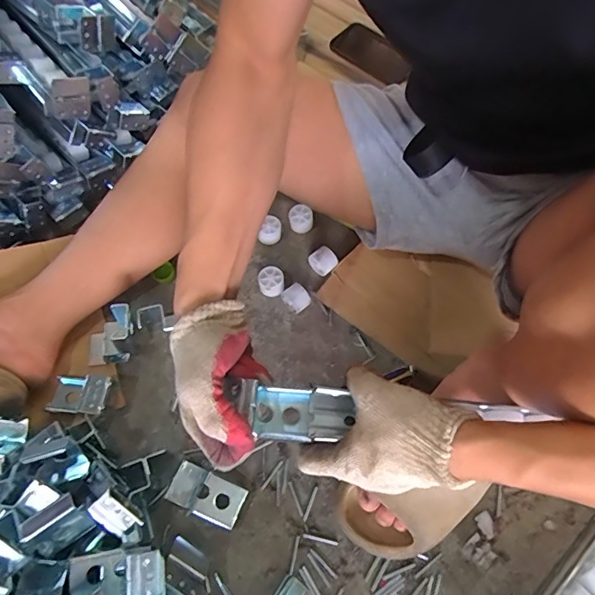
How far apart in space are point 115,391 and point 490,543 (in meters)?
0.459

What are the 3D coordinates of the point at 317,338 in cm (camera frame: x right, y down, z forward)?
(2.6, 5.3, 60.0)

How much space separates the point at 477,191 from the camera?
460 millimetres

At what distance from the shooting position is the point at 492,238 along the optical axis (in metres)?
0.464

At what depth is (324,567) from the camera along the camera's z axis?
1.580 ft

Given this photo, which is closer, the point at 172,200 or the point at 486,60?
the point at 486,60

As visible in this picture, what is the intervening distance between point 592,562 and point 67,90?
0.772 metres

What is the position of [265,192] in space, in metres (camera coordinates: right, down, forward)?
(-0.029, -0.095, 0.410)

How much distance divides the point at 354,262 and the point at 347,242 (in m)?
0.050

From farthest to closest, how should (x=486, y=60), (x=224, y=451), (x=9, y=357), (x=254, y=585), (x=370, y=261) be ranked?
1. (x=370, y=261)
2. (x=9, y=357)
3. (x=254, y=585)
4. (x=224, y=451)
5. (x=486, y=60)

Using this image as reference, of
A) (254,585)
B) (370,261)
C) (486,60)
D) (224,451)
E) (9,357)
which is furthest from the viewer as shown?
(370,261)

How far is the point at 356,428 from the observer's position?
34.9 centimetres

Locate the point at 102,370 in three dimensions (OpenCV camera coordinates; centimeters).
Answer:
(-25.0, 9.4, 58.4)

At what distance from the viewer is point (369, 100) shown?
542 mm

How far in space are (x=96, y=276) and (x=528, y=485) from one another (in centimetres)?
51.3

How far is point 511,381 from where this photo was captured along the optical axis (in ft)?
1.211

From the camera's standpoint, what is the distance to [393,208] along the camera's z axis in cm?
52.8

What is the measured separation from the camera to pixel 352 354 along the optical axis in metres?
0.587

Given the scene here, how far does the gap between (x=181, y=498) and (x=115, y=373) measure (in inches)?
7.12

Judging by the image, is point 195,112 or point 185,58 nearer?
point 195,112

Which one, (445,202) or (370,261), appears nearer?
(445,202)

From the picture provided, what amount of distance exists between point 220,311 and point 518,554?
41.0 cm

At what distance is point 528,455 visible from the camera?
0.278 m
